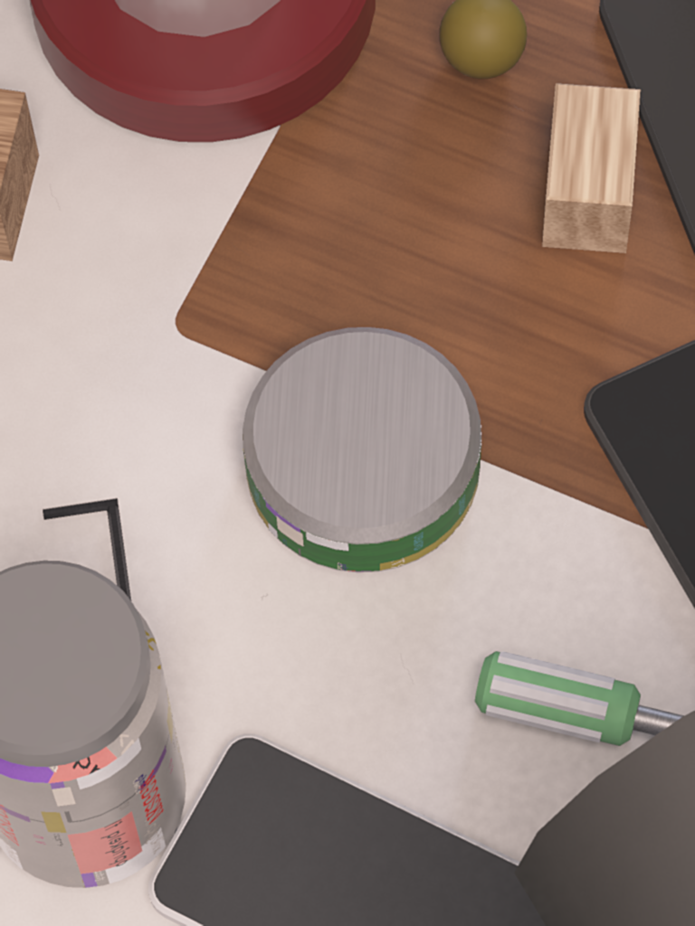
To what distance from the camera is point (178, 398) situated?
113.4 cm

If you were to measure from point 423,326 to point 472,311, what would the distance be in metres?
0.02

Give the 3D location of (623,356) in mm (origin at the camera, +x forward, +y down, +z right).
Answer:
(1137, -39, 102)

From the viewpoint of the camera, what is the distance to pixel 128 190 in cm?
117.1

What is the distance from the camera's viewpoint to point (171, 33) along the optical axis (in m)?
1.16

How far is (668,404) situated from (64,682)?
0.933 feet

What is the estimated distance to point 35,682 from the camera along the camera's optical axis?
942 millimetres

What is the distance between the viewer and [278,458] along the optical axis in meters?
1.08

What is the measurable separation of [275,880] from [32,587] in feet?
0.52

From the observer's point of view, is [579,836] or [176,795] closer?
[579,836]

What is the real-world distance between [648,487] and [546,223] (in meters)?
0.11

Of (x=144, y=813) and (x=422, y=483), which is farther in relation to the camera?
(x=422, y=483)

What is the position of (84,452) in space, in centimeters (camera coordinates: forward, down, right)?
(112.6, -0.4, -9.6)

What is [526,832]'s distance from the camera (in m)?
1.06

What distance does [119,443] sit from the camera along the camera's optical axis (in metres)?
1.13

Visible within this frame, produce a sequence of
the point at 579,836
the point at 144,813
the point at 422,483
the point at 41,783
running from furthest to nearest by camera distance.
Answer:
the point at 422,483 > the point at 144,813 > the point at 41,783 > the point at 579,836

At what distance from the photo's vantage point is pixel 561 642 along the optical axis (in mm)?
1090
